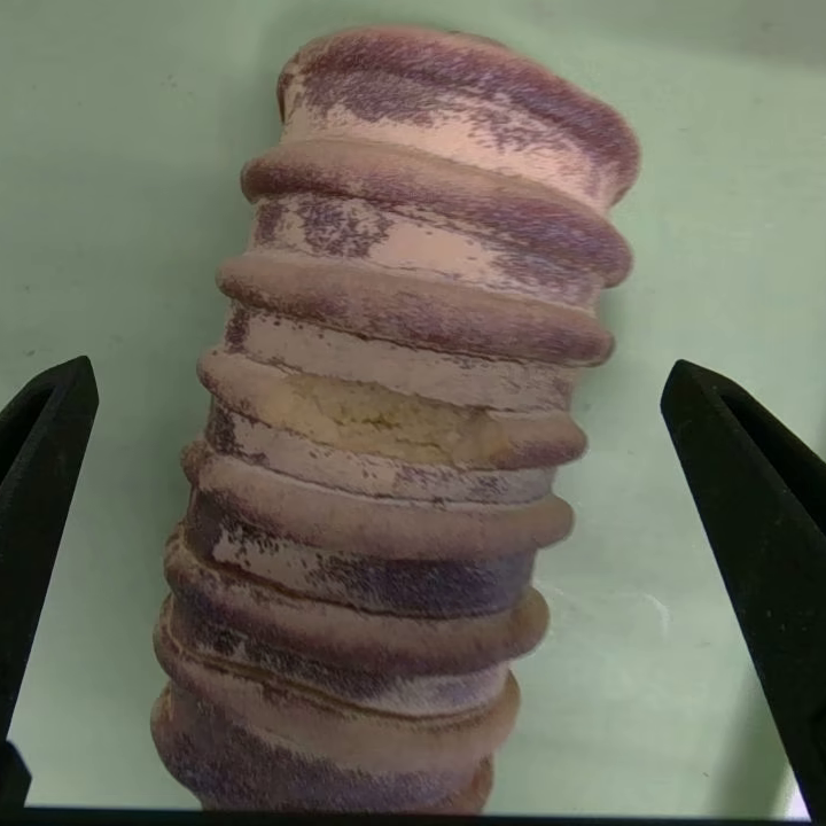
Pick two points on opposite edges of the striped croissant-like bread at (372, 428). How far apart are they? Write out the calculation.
Actual span ≈ 5.6 cm
Edges: (211, 393), (555, 468)
Span in pixels = √((555 − 211)² + (468 − 393)²) = 352 px
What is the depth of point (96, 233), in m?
0.147
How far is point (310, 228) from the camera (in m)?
0.108
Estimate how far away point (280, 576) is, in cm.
11.8
